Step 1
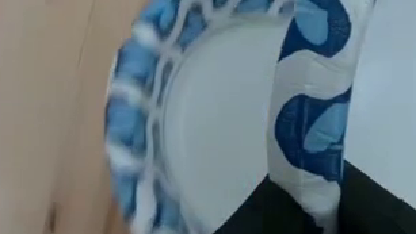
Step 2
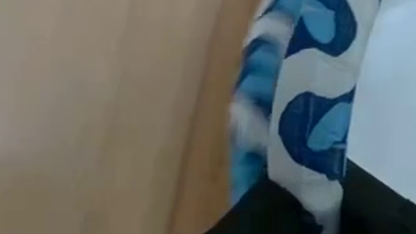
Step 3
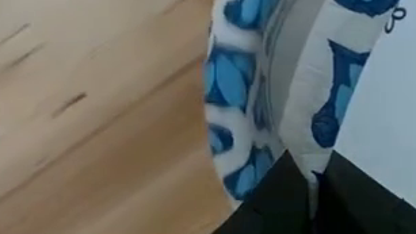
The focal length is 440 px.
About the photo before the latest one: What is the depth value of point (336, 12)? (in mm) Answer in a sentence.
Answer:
The z-distance from the camera to point (336, 12) is 78 mm.
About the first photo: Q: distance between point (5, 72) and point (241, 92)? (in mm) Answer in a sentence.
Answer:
The distance from point (5, 72) to point (241, 92) is 113 mm.
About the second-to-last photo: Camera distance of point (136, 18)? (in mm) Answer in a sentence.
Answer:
Point (136, 18) is at a depth of 149 mm.
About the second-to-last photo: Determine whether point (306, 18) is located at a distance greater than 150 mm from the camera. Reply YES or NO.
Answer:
NO
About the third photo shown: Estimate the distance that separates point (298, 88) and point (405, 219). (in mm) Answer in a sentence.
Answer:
The real-world distance between point (298, 88) and point (405, 219) is approximately 34 mm.
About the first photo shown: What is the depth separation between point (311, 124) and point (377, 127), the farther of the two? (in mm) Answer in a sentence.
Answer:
The camera's distance to point (377, 127) is greater than its distance to point (311, 124) by 58 mm.
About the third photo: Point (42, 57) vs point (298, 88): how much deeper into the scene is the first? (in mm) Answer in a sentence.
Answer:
Point (42, 57) is farther from the camera than point (298, 88) by 105 mm.
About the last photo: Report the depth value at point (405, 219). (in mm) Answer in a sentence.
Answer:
From the lens, point (405, 219) is about 65 mm away.
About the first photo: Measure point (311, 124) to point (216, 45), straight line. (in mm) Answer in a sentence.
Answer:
The estimated distance from point (216, 45) to point (311, 124) is 160 mm.
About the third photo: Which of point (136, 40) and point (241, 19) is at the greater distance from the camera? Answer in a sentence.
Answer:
Depth comparison of point (136, 40) and point (241, 19): the farther is point (136, 40).
